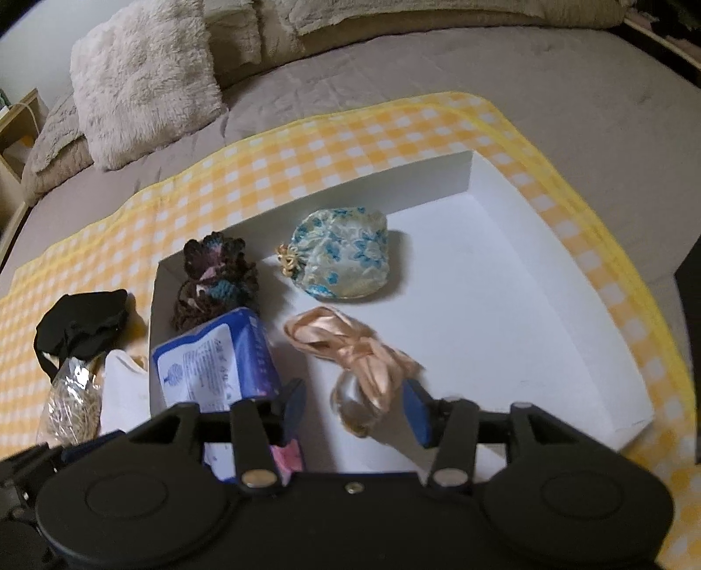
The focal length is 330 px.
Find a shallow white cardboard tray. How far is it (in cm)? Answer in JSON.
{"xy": [485, 297], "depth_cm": 24.8}
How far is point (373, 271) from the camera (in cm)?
24.3
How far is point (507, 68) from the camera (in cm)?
43.7
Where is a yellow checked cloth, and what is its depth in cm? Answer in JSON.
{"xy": [276, 167], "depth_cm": 37.2}
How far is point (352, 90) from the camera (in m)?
0.46
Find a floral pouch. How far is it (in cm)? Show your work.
Location: (334, 256)
Opposite edges: (331, 209), (334, 298)
Span in the image = sqrt((334 - 331)^2 + (298 - 209)^2) = 89 px
Physical span ≈ 7.0 cm
Distance = focal length * physical span / span in the image = 330 * 7.0 / 89 = 26.0 cm
